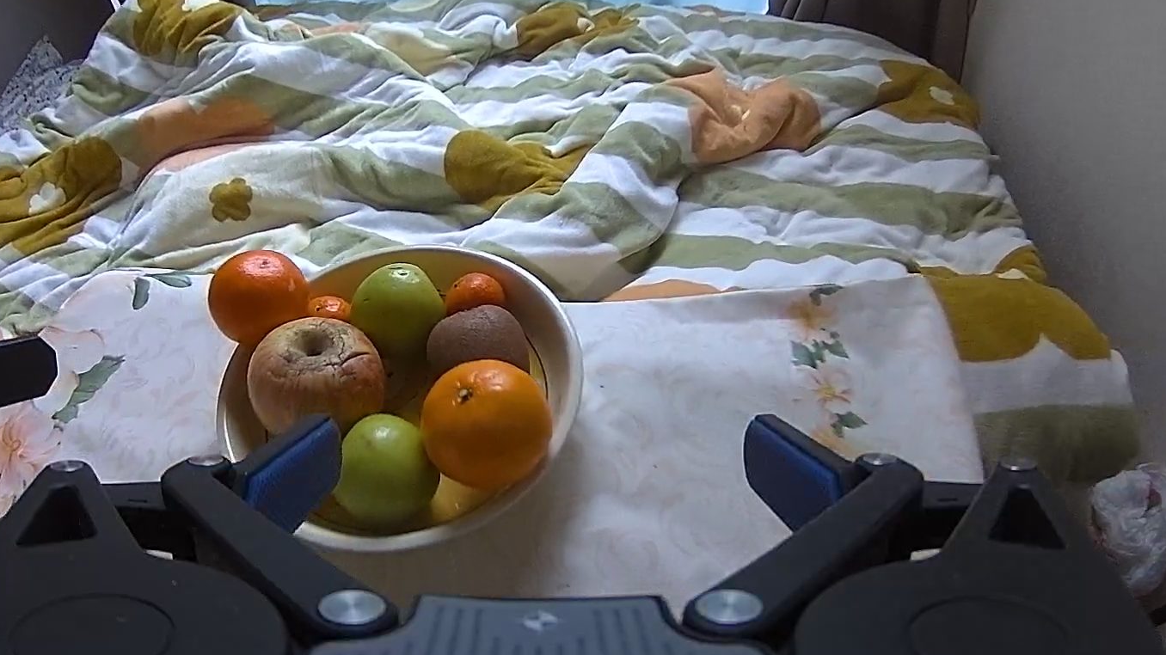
(1) Planning a pinch grasp on the orange near (x=487, y=418): how wide is it?
Solution: Approximately 0.055 m
(2) distance from camera to the striped quilt near (x=636, y=150)?
Solution: Approximately 0.724 m
(3) The cream ceramic bowl near (x=459, y=507) is how far from the camera?
Solution: Approximately 0.274 m
